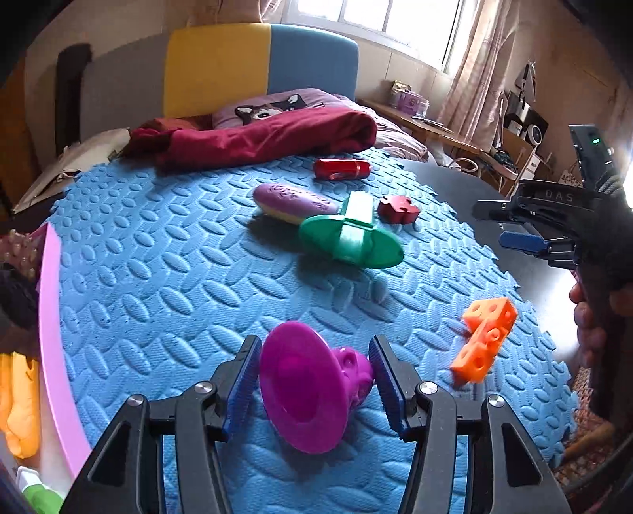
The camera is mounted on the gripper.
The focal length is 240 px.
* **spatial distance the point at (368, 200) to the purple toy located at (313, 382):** 156 mm
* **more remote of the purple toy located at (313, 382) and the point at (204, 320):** the point at (204, 320)
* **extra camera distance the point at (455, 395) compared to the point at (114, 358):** 23 mm
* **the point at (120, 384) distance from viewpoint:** 95 mm
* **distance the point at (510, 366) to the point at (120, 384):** 281 mm
